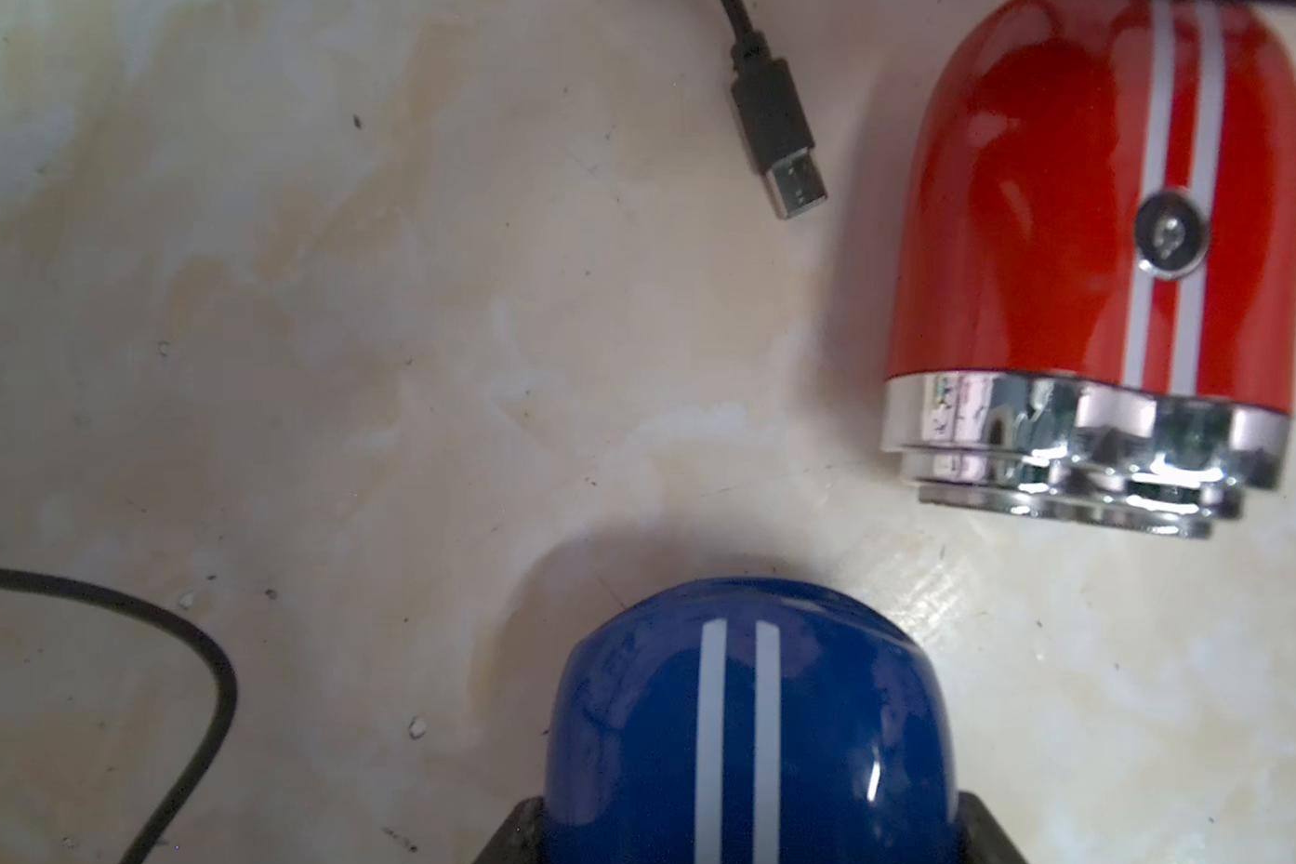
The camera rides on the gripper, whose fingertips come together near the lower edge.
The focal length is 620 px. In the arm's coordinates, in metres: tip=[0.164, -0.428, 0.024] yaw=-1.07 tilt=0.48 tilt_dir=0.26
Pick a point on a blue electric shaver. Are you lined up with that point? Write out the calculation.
Blue electric shaver: at (745, 726)
Where the gripper would land: (734, 844)
Offset right in the image: about -0.003 m
Offset up in the image: about 0.027 m
Image right, in the arm's axes = (cos(yaw), sin(yaw)) = (cos(-1.07), sin(-1.07)) = (0.480, -0.877)
Image up, in the arm's axes = (-sin(yaw), cos(yaw)) = (0.877, 0.480)
Move = offset right * image right + offset up * image up = -0.003 * (0.480, -0.877) + 0.027 * (0.877, 0.480) = (0.022, 0.016) m
Goal = tip + move = (0.164, -0.428) + (0.022, 0.016) = (0.186, -0.412) m
Length of the move = sqrt(0.022^2 + 0.016^2) = 0.027 m
Lined up (within 0.02 m)? 0.027 >= 0.02, so no
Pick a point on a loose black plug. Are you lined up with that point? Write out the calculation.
Loose black plug: at (778, 139)
Where the gripper would land: (734, 844)
Offset right in the image: about 0.008 m
Offset up in the image: about 0.105 m
Image right, in the arm's axes = (cos(yaw), sin(yaw)) = (cos(-1.07), sin(-1.07)) = (0.480, -0.877)
Image up, in the arm's axes = (-sin(yaw), cos(yaw)) = (0.877, 0.480)
Move = offset right * image right + offset up * image up = 0.008 * (0.480, -0.877) + 0.105 * (0.877, 0.480) = (0.096, 0.043) m
Goal = tip + move = (0.164, -0.428) + (0.096, 0.043) = (0.260, -0.385) m
Length of the move = sqrt(0.096^2 + 0.043^2) = 0.105 m
Lined up (within 0.02 m)? 0.105 >= 0.02, so no
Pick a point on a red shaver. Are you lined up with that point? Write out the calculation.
Red shaver: at (1073, 224)
Where the gripper would land: (734, 844)
Offset right in the image: about 0.041 m
Offset up in the image: about 0.081 m
Image right, in the arm's axes = (cos(yaw), sin(yaw)) = (cos(-1.07), sin(-1.07)) = (0.480, -0.877)
Image up, in the arm's axes = (-sin(yaw), cos(yaw)) = (0.877, 0.480)
Move = offset right * image right + offset up * image up = 0.041 * (0.480, -0.877) + 0.081 * (0.877, 0.480) = (0.091, 0.003) m
Goal = tip + move = (0.164, -0.428) + (0.091, 0.003) = (0.255, -0.425) m
Length of the move = sqrt(0.091^2 + 0.003^2) = 0.091 m
Lined up (within 0.02 m)? 0.091 >= 0.02, so no
